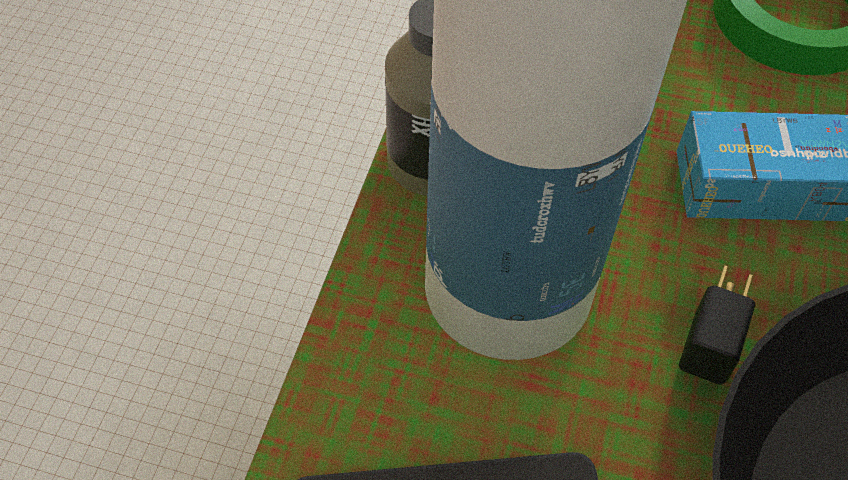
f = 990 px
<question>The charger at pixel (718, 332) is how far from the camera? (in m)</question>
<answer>0.467 metres</answer>
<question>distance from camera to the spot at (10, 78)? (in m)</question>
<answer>1.751 metres</answer>
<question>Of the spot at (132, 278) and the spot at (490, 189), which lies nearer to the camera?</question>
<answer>the spot at (490, 189)</answer>
